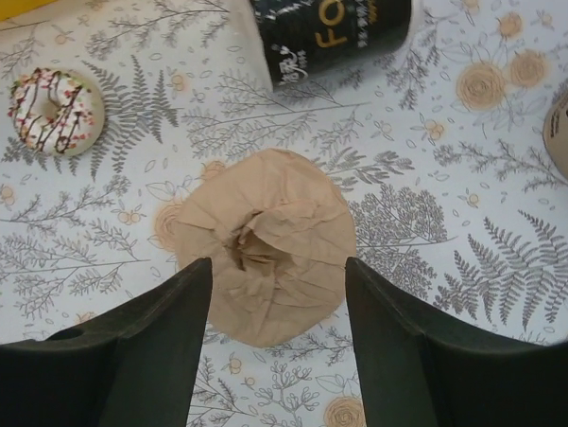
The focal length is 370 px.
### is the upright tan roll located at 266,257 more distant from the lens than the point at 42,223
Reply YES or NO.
NO

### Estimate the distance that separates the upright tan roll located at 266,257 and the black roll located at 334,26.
14.5 centimeters

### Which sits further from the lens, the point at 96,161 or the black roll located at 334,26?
the point at 96,161

